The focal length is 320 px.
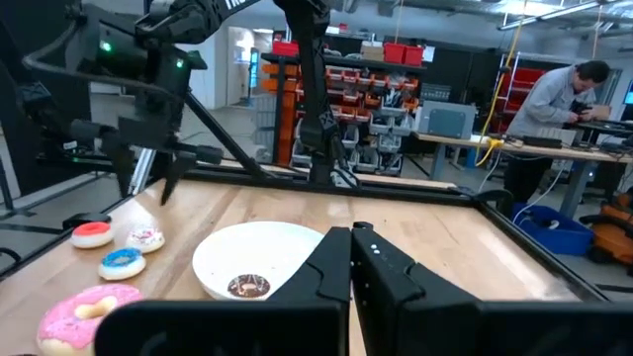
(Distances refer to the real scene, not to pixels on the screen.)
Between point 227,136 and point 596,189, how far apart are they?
3.880 meters

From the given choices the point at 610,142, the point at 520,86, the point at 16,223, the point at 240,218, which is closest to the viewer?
the point at 240,218

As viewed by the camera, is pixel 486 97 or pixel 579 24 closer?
pixel 486 97

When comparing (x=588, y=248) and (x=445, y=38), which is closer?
(x=588, y=248)

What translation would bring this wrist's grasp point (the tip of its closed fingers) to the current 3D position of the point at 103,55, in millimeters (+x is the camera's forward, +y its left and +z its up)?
(230, 240, 151)

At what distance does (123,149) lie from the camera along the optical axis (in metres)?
0.406

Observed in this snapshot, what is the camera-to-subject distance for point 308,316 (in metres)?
0.034

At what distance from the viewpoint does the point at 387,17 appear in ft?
14.876

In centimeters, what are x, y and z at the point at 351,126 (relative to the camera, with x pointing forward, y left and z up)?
(224.1, -22.7, 37.4)

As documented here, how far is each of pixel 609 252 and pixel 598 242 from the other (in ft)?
0.285

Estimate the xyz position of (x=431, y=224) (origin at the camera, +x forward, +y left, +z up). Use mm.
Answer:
(618, -217, -87)

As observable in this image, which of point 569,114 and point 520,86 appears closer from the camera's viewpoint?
point 569,114

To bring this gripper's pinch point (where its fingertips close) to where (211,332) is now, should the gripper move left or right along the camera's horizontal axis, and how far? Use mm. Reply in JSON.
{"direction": "left", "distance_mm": 22}

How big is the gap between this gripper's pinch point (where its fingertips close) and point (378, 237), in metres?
0.021

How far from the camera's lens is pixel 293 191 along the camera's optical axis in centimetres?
72.1

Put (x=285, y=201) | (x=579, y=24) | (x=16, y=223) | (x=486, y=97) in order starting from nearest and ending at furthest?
(x=285, y=201)
(x=16, y=223)
(x=486, y=97)
(x=579, y=24)

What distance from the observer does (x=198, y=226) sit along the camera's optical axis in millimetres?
519

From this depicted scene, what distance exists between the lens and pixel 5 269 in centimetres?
36.9

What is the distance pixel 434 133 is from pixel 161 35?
210.0 cm

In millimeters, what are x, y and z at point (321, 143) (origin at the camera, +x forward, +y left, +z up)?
(684, -6, 76)

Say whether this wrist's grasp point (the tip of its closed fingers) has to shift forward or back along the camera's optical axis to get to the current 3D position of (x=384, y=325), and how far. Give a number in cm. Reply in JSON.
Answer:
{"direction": "back", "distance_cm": 4.3}

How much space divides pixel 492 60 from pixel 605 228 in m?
2.503

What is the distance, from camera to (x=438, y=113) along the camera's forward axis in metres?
2.187

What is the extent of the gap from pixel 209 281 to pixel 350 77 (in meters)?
1.963

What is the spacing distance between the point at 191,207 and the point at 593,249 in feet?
9.131

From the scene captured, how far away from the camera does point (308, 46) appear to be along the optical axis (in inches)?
23.78

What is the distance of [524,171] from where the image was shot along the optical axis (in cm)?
245.2
